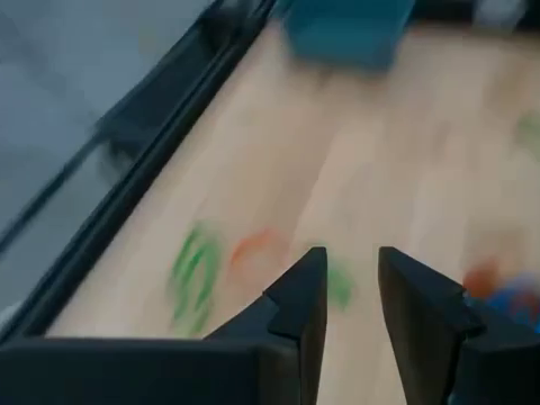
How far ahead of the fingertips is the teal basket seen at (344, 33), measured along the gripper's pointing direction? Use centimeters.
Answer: 37.1 cm
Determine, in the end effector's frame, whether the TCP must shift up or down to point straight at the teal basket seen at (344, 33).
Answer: up
